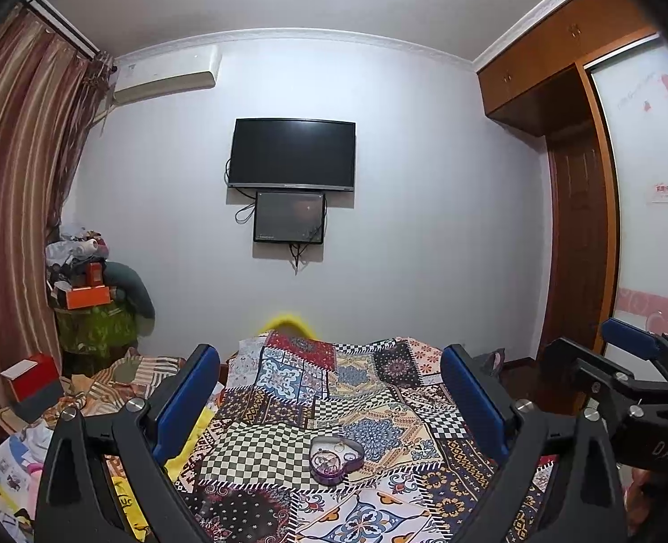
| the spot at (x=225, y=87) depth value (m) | 1.4 |
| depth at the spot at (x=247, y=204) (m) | 1.6 |
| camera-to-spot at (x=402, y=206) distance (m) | 1.7 |
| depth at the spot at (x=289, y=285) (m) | 1.6 |
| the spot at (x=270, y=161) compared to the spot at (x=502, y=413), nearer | spot at (x=502, y=413) |
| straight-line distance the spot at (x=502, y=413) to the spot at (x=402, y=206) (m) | 1.7 |
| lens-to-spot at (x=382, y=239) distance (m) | 1.7 |
